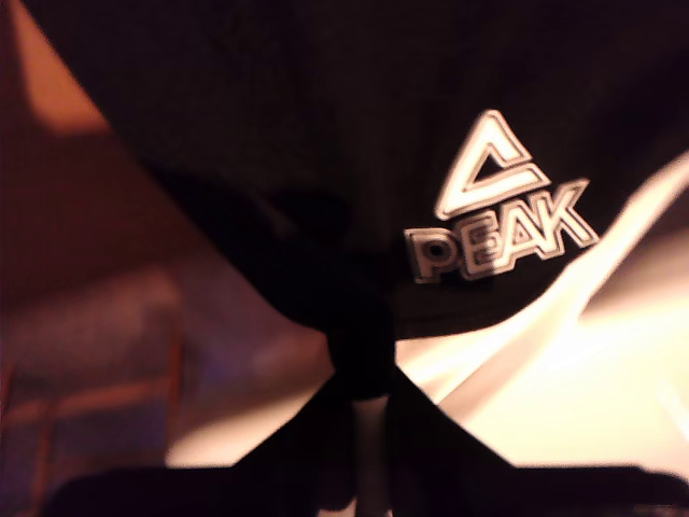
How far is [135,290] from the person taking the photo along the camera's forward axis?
0.434ft

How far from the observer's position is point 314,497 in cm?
7.4

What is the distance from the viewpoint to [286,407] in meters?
0.193

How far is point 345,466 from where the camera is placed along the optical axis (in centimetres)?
9.7

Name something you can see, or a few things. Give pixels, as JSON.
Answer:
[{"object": "PEAK logo", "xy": [506, 210]}]

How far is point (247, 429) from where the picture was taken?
19.8cm

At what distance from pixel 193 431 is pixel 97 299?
0.081 meters

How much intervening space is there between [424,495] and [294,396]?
0.120 m

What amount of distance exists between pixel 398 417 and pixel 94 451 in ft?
0.494

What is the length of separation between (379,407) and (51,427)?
135 millimetres

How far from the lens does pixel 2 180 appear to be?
10.6 centimetres

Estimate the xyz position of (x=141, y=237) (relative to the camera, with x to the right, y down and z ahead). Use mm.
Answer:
(-53, -8, 121)

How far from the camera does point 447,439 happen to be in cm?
8.7

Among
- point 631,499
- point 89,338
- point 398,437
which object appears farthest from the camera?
point 89,338

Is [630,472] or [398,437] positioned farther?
[398,437]

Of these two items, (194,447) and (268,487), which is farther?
(194,447)

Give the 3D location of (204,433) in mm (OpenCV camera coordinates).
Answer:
(-61, 66, 195)

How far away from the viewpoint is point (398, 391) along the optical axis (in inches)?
4.22
